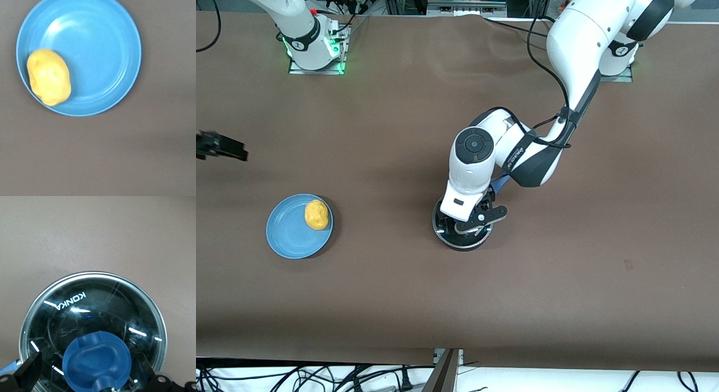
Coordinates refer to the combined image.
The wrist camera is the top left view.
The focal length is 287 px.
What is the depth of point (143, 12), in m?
0.449
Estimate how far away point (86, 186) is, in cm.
54.5
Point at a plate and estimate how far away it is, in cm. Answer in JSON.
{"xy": [105, 32], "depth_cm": 45.8}
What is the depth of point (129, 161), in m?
0.524
